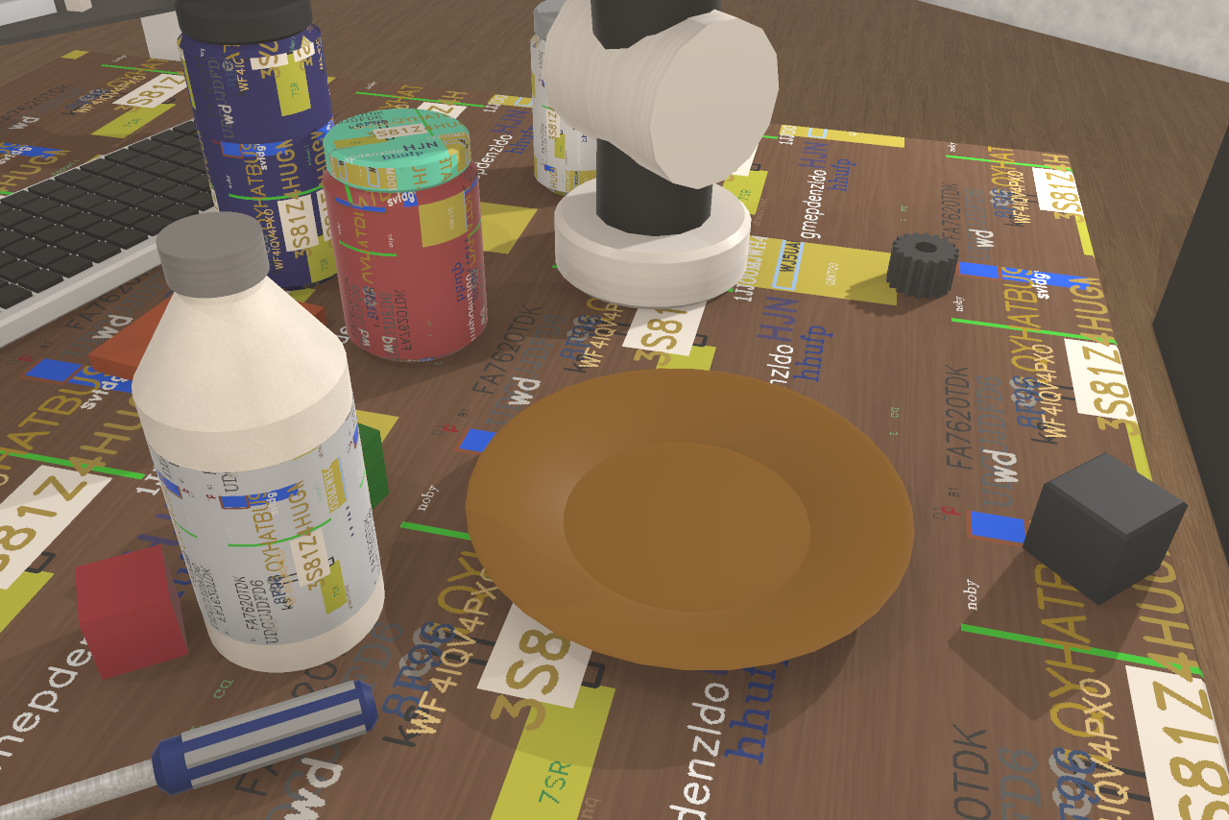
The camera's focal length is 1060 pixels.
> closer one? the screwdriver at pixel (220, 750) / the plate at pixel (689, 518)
The screwdriver.
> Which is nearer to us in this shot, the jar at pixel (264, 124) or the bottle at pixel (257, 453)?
The bottle is nearer.
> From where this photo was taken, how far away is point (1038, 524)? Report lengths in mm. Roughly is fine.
That's 427 millimetres.
